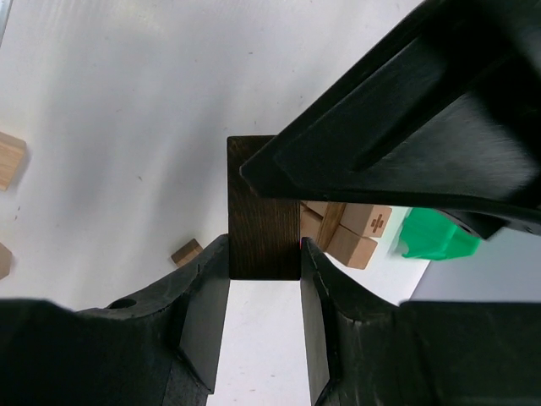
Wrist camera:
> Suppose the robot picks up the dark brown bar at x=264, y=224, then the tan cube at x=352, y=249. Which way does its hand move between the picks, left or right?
right
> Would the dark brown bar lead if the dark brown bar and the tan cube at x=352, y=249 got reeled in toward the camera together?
yes
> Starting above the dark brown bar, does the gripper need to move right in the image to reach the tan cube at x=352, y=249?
yes
